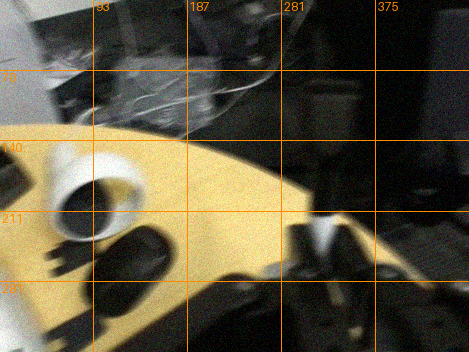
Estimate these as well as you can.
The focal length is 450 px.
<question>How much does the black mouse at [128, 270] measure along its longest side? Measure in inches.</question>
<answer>3.8</answer>
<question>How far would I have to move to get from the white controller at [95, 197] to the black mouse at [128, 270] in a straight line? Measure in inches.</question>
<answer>3.6</answer>
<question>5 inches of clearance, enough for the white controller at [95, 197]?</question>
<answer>yep</answer>
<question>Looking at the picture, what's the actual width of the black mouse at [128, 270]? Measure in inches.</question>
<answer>2.3</answer>
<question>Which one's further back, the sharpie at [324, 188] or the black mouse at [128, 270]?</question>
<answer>black mouse</answer>
